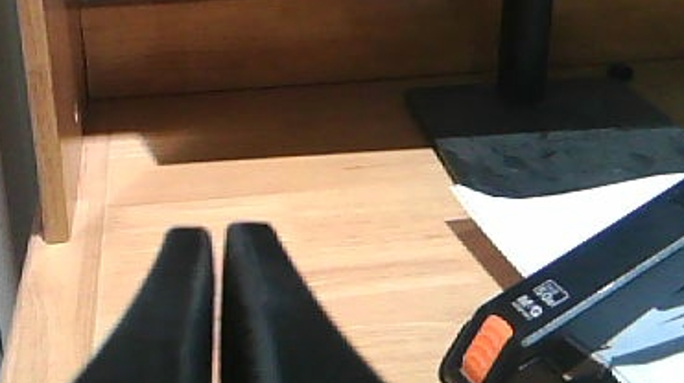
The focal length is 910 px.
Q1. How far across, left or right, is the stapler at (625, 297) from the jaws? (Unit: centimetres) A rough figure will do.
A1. right: 17 centimetres

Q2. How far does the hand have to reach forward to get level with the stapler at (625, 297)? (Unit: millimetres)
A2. approximately 209 millimetres

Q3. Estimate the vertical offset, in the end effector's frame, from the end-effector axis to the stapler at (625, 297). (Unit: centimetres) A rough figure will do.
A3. down: 16 centimetres

